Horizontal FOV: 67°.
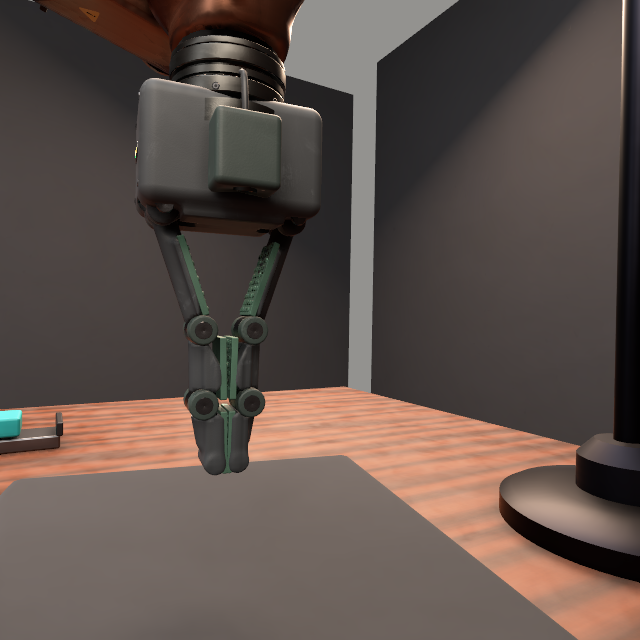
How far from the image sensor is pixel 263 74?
9.74 inches

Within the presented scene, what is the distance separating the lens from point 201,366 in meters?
0.258

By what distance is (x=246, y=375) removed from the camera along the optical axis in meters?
0.264

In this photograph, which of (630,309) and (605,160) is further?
(605,160)

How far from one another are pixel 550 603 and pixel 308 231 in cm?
315.5

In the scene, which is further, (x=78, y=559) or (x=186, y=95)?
(x=78, y=559)

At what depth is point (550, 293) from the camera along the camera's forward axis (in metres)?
1.984

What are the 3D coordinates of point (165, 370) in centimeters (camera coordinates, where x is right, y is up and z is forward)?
(-92.9, -30.4, 288.4)

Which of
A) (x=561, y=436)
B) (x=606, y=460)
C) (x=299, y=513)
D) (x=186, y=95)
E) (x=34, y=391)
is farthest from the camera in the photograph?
(x=34, y=391)

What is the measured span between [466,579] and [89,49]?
10.484 feet

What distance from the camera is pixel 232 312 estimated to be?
10.122ft

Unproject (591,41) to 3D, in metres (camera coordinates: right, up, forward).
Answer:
(1.045, 1.072, 1.847)

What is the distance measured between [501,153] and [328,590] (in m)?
2.299

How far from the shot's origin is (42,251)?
2561 millimetres

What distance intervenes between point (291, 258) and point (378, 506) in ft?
9.707

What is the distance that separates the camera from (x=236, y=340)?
26.1 centimetres

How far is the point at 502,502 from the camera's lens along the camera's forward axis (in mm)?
437

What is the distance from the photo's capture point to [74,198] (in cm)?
263.2

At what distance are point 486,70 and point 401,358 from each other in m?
1.544

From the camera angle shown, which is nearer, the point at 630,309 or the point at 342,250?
the point at 630,309

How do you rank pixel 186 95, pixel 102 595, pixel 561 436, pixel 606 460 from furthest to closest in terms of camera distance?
pixel 561 436
pixel 606 460
pixel 102 595
pixel 186 95

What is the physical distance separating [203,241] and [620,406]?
2.808 m

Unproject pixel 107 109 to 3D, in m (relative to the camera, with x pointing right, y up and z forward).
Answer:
(-1.198, 1.187, 2.706)
